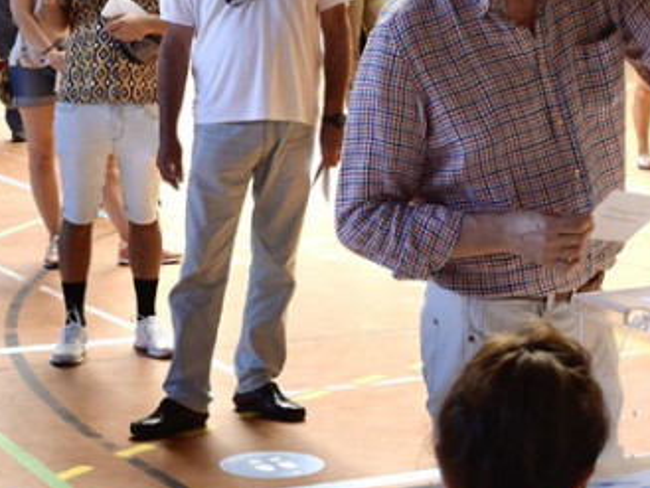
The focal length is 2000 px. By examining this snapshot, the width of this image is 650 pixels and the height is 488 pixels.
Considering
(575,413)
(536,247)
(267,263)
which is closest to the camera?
(575,413)

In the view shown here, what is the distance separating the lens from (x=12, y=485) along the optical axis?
6108 millimetres

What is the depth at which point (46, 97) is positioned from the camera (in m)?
8.70

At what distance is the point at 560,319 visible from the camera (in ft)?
12.0

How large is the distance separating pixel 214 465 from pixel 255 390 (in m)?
0.62

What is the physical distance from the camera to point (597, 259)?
3755 mm

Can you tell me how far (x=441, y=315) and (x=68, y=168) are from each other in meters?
3.71

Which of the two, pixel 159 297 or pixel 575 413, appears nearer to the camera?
pixel 575 413

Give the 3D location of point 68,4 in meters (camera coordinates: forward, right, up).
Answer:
(7.24, -0.93, 0.86)

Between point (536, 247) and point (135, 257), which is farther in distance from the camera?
point (135, 257)

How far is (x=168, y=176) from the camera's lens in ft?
20.7

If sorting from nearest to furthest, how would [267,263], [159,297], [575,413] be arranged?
[575,413] → [267,263] → [159,297]

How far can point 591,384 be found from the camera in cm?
239

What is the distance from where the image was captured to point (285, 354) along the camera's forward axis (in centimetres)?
701

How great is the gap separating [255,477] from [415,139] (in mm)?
2823

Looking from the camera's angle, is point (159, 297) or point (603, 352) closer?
point (603, 352)

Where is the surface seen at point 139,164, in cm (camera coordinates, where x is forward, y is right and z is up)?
(714, -66, 28)

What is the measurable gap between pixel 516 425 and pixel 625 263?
753 cm

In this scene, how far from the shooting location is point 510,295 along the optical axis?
362 centimetres

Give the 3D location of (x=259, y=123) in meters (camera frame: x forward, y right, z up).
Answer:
(6.43, -0.21, 0.39)

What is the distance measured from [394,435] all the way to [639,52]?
3.15 m

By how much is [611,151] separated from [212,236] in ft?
9.38

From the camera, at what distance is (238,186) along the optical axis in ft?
21.2
